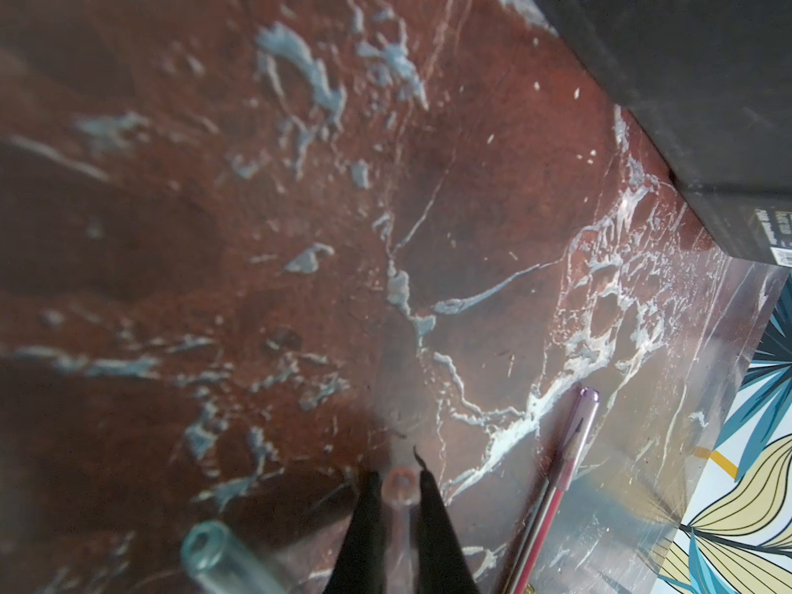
<question>State the up/down offset of the toolbox at (747, 104) from the gripper's pointing line in the gripper frame.</question>
<answer>9.1 centimeters up.</answer>
<question>is the gripper right of the toolbox at (747, 104)
Answer yes or no.</question>
<answer>No.</answer>
<question>Distance, please: fingertips to the loose cap at (213, 553).</question>
<answer>4.7 centimeters.</answer>
<question>Is the red pencil at (543, 524) to the gripper's left or to its right?</question>
<answer>Right.</answer>
<question>depth from camera for the toolbox at (747, 104)</question>
<answer>8.6 centimeters.</answer>
